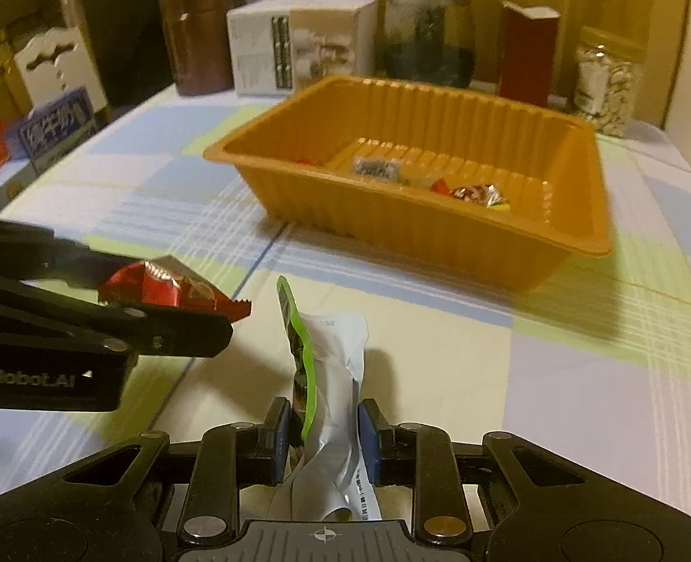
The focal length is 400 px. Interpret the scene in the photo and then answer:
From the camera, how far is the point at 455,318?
0.235 metres

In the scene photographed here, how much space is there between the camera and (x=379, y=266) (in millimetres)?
269

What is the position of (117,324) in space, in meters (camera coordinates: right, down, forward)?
(-0.067, 0.012, 0.107)

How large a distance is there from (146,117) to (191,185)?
26.8 centimetres

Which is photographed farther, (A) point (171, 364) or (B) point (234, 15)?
(B) point (234, 15)

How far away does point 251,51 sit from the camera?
1.600 feet

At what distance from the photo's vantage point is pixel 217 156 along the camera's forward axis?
10.40 inches

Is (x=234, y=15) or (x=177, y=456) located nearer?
(x=177, y=456)

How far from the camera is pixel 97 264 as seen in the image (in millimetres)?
161

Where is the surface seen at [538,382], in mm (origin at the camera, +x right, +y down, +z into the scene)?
(105, 53, 200)

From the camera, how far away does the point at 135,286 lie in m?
0.163

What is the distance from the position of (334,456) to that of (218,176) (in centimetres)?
32.1

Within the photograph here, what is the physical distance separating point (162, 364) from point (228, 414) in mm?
56

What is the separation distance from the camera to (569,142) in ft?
1.027

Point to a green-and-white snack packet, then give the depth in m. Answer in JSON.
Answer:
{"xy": [331, 359], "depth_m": 0.138}

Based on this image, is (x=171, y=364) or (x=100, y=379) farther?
(x=171, y=364)

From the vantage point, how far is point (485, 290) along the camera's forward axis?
251 mm

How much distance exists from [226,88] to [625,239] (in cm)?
57.2
